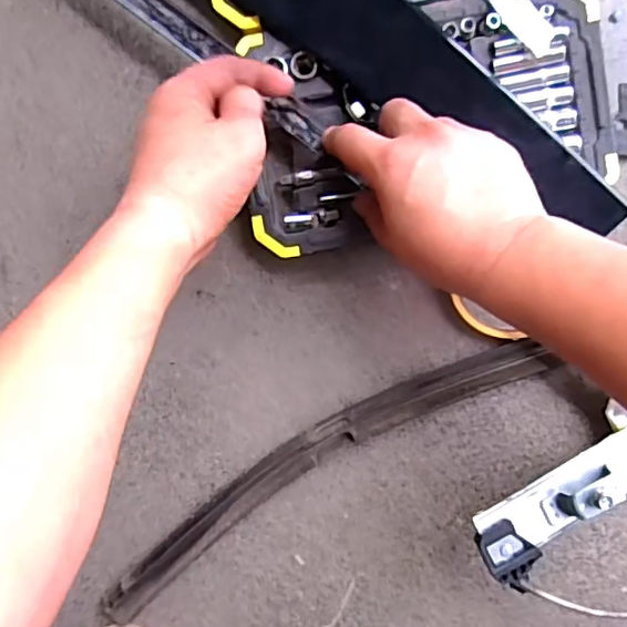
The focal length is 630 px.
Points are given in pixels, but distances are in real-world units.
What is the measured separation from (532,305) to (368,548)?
0.28 m

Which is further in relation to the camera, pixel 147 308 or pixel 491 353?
pixel 491 353

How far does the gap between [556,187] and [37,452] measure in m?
0.35

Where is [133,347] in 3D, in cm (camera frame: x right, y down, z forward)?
(-8.7, 1.6, 31.1)

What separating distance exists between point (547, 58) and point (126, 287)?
1.031ft

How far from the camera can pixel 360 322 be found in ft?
1.56

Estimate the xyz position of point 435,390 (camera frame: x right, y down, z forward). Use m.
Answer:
(0.092, 0.057, 0.462)

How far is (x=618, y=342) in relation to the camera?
0.883ft

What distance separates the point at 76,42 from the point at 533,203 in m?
0.35

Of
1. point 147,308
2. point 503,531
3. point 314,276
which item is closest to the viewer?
point 147,308

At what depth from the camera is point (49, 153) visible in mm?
484

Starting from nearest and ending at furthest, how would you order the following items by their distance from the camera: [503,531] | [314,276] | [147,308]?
[147,308] < [503,531] < [314,276]

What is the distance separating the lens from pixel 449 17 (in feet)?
1.38

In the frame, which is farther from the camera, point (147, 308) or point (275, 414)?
point (275, 414)

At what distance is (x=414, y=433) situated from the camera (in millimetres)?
480

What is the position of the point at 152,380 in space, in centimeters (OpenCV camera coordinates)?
(-12.5, 5.3, 50.0)

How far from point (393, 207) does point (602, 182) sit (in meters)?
0.17

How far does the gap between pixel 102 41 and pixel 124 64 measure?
2.3 cm

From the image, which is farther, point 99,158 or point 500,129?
point 99,158

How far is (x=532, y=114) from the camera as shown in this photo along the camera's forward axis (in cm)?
42.0

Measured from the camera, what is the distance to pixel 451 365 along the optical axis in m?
0.47

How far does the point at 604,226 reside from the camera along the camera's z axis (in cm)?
42.5

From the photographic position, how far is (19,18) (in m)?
0.48
